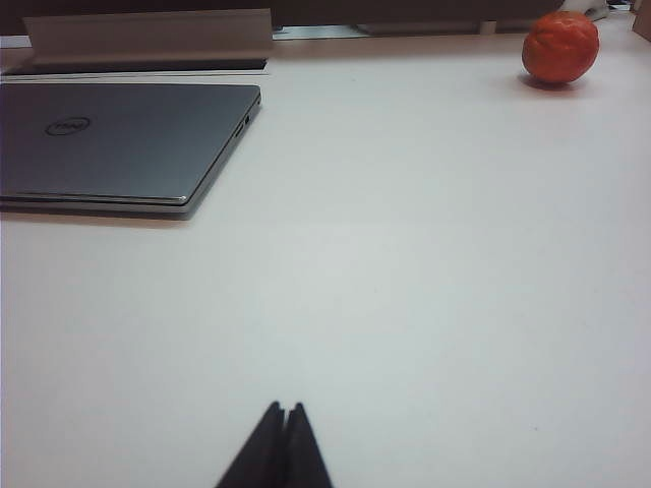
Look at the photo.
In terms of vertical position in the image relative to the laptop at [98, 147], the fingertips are further down.
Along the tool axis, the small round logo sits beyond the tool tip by 369 millimeters.
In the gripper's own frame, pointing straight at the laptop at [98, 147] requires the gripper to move down.
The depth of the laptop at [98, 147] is 407 millimeters.
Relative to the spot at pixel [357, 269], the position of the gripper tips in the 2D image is lower.
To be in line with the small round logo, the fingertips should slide 250 millimeters left.
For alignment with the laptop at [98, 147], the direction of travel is left.
